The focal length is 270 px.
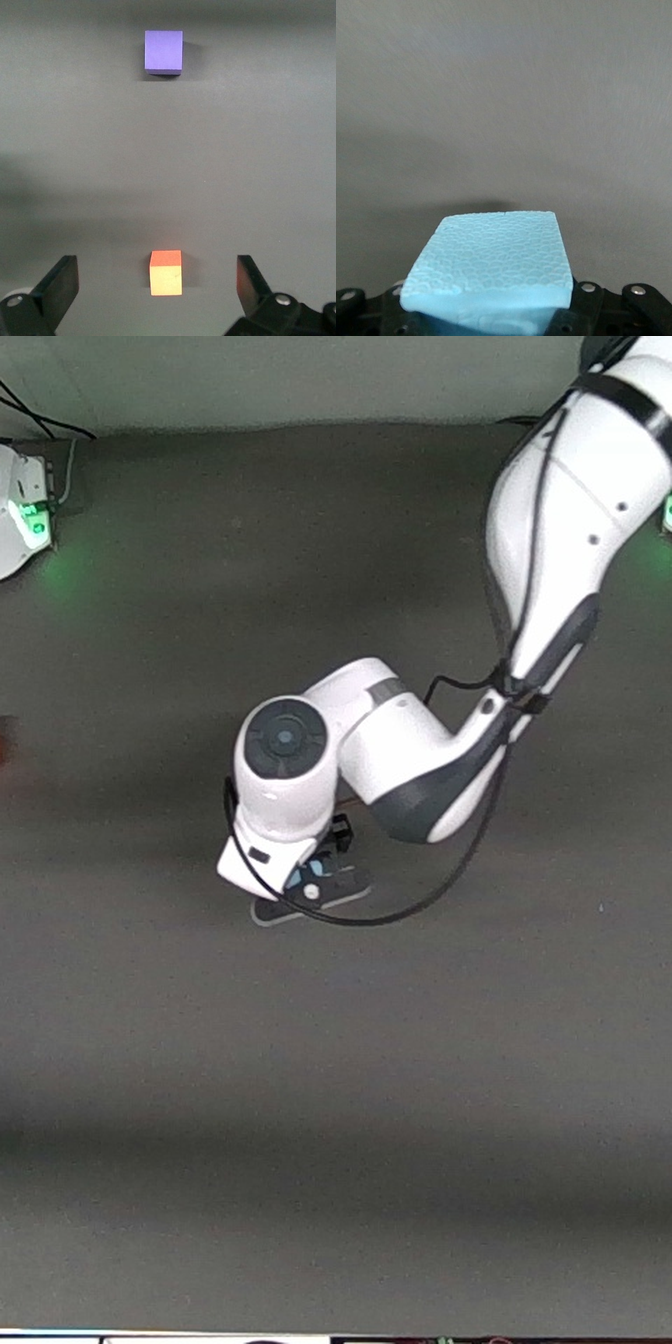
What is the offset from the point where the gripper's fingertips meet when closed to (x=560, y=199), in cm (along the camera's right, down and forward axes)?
(3.9, -4.3, 1.6)

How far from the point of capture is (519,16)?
0.526 ft

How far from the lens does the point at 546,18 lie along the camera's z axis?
0.160 meters

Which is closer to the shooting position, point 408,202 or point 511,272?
point 511,272

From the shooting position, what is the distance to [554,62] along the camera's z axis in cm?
16.5

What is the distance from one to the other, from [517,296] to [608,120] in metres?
0.126

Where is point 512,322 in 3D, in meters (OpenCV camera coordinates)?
(0.003, 0.053, 0.092)

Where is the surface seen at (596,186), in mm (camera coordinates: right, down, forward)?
(62, 12, 178)

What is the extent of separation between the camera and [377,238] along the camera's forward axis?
0.184 metres

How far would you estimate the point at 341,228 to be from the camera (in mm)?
183

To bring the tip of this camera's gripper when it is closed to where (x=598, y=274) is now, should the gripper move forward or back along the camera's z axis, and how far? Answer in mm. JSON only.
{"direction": "forward", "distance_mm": 26}

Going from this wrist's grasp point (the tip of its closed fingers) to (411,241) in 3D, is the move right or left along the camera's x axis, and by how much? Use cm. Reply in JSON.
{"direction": "left", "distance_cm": 6.1}

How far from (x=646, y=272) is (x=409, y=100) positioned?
0.200 metres

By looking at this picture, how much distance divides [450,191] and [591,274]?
11.6 centimetres

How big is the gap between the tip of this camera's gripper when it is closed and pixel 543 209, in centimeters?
4.8

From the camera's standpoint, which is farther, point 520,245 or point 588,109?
point 588,109

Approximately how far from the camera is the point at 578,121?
17.1cm

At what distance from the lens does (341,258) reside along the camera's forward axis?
0.186 metres

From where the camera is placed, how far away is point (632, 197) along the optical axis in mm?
180

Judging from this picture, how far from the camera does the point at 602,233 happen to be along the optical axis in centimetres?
18.4

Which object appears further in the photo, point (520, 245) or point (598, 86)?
point (598, 86)

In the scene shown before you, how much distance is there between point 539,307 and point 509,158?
100 millimetres

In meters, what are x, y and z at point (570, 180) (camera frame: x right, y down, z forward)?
(0.044, 0.008, 0.178)

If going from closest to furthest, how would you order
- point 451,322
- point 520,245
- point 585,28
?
point 451,322, point 520,245, point 585,28

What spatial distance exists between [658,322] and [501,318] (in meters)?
0.052

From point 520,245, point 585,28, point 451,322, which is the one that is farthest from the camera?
point 585,28

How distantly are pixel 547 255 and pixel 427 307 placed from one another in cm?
4.8
